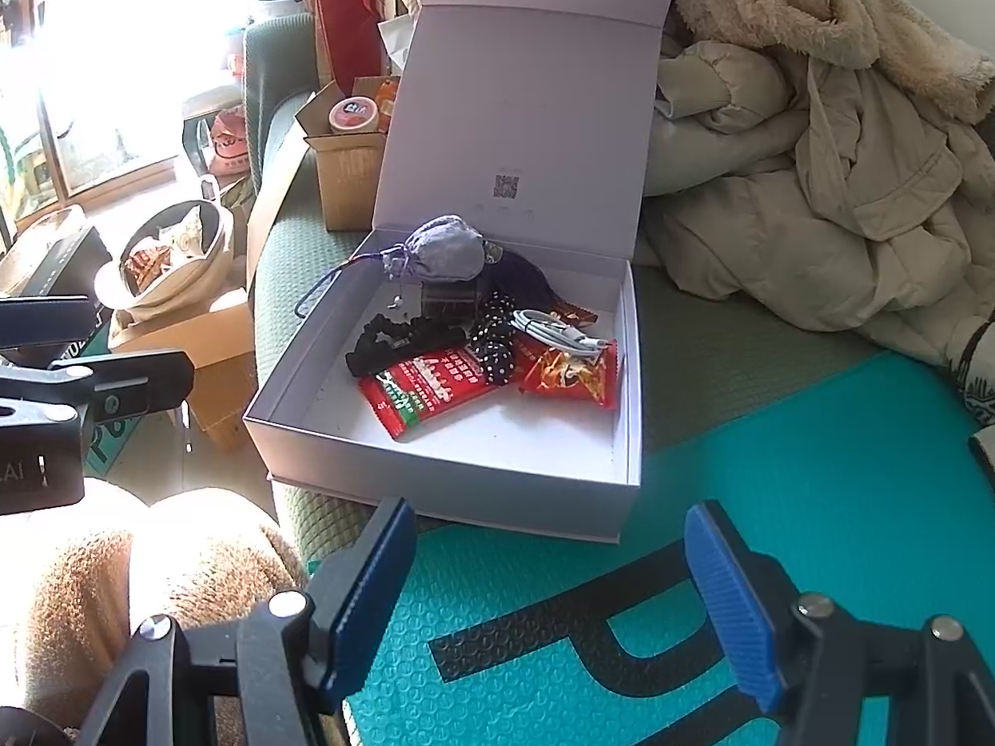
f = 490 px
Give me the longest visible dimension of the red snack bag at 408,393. 8.3cm
